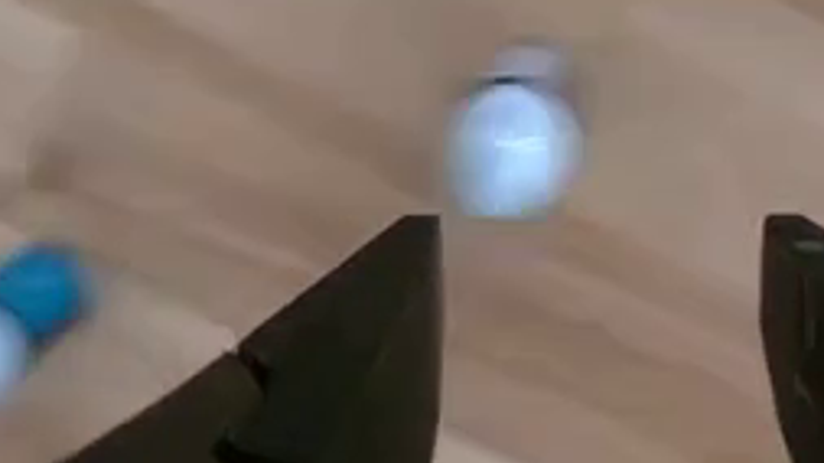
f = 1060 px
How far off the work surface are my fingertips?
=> ~71 millimeters
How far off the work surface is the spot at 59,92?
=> ~0 millimeters
